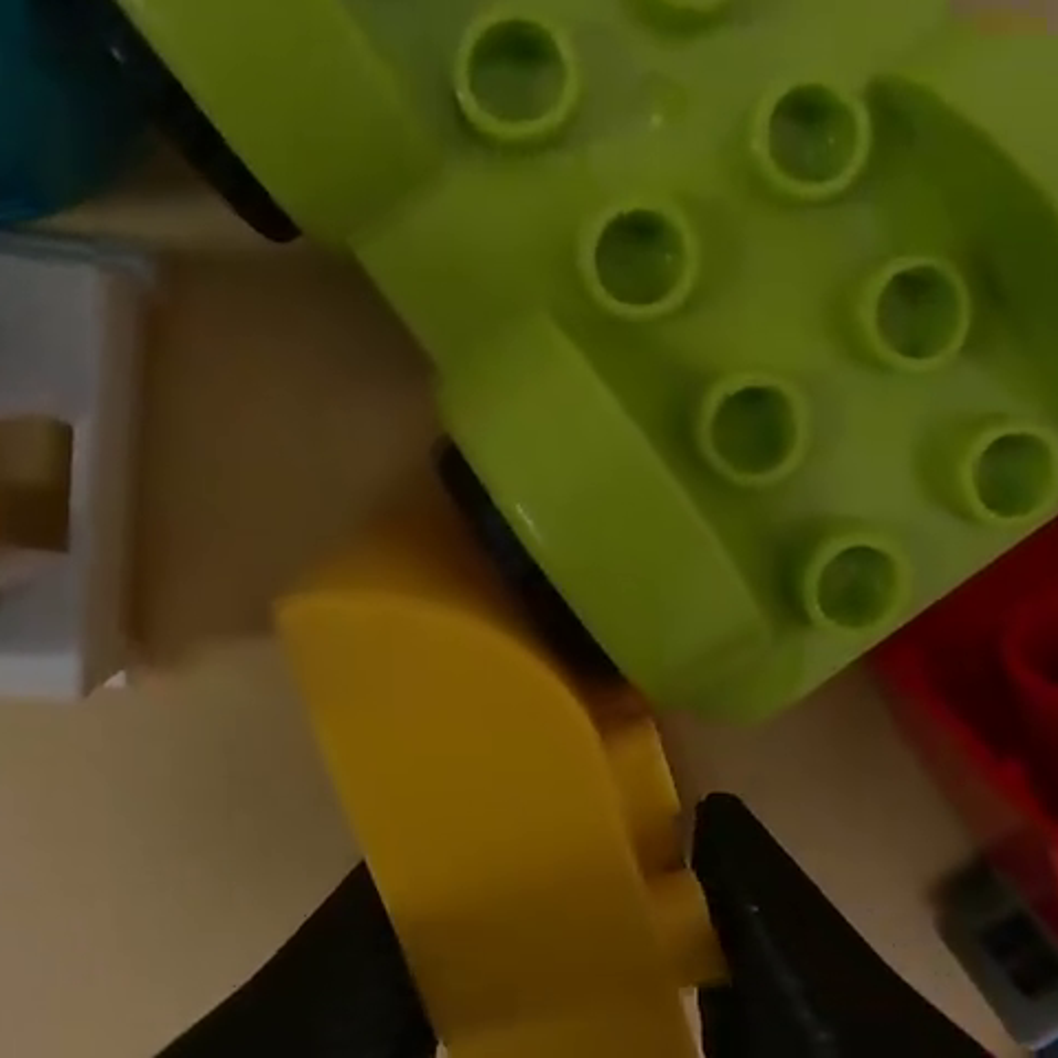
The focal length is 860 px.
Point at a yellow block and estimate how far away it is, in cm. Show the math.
Pixel: (512, 814)
Edge pixels: (364, 848), (652, 732)
Size in pixels = sqrt((652 - 364)^2 + (848 - 732)^2) = 310 px
Physical size ≈ 2.3 cm
Depth = focal length * physical size / size in pixels = 860 * 2.3 / 310 = 6.4 cm
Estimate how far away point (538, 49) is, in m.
0.066
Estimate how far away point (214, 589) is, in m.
0.093
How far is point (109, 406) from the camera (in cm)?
7.9
